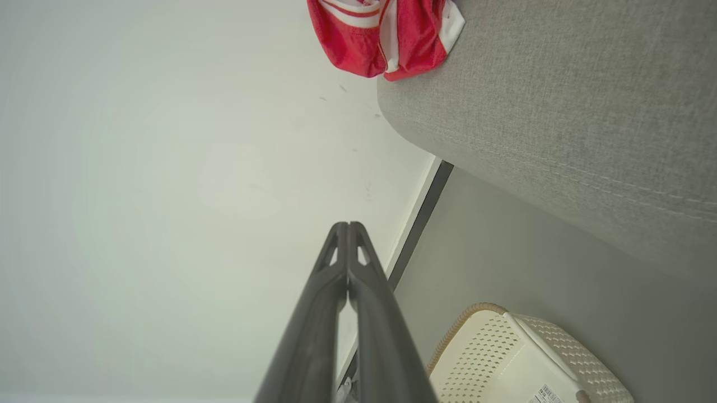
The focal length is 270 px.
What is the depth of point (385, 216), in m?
0.75
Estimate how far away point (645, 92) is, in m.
0.11
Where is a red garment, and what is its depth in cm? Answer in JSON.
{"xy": [389, 37], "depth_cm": 24.3}
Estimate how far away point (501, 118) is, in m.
0.20
